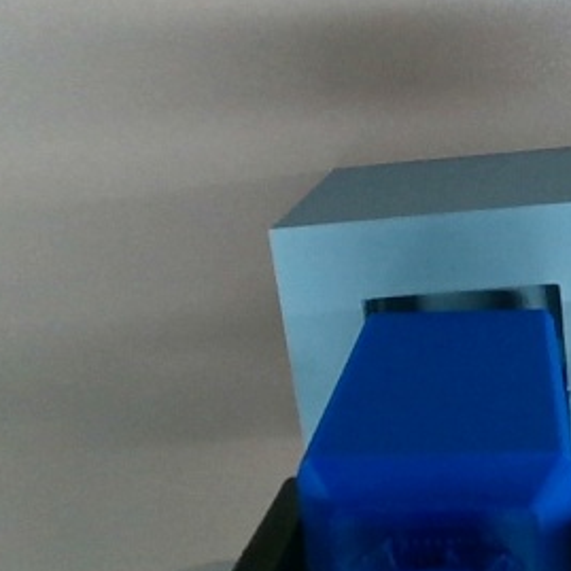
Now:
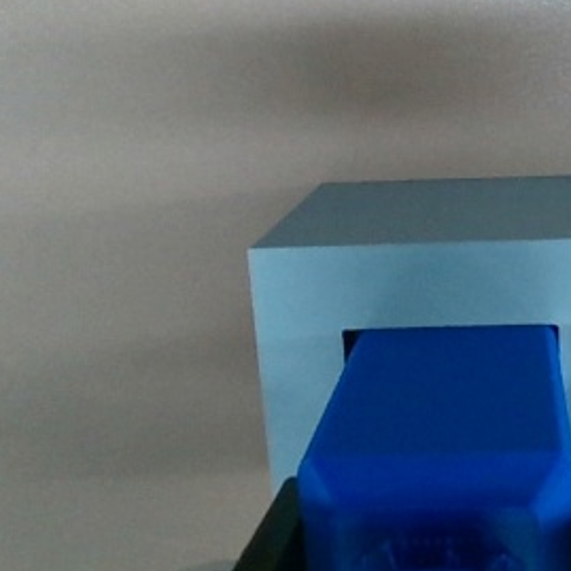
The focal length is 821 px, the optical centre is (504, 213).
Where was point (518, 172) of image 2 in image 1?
[524, 137]
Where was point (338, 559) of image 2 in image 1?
on the gripper
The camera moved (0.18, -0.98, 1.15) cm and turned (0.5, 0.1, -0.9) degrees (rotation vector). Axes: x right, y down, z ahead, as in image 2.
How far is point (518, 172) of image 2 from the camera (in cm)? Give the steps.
Match in image 1: (524, 137)
Lens distortion: small
Corrected for the turn = (524, 137) rotated by (-0.5, -0.1, 0.9) degrees = (524, 145)
Parallax in y = 145 - 172 = -27 px
Pixels from centre = 145 - 213 = -68 px
Depth = (focal length * move down - pixels from centre * move ahead) / parallax = (821 * (-0.98) - (-68) * 1.15) / (-27) = (-804.58 - (-78.2)) / (-27) = -726.38 / (-27) = 26.9 cm
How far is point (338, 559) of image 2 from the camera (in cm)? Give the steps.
Match in image 1: it moves with the camera, so can't triangulate
Estimated depth ~ 13.1 cm
